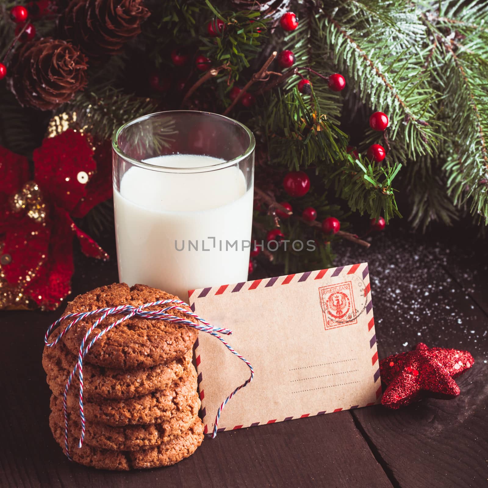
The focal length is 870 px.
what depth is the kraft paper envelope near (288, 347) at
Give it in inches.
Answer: It's about 18.7 in away.
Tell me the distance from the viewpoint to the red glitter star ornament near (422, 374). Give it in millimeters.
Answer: The red glitter star ornament near (422, 374) sits about 475 mm away.
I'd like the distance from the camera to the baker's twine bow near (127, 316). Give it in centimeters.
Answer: Approximately 43.6 cm.
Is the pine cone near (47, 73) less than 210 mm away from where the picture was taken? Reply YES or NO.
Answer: NO
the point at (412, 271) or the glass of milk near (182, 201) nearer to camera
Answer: The glass of milk near (182, 201) sits closer.
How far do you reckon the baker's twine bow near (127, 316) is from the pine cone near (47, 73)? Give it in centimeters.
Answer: Around 16.3 cm, point to point.
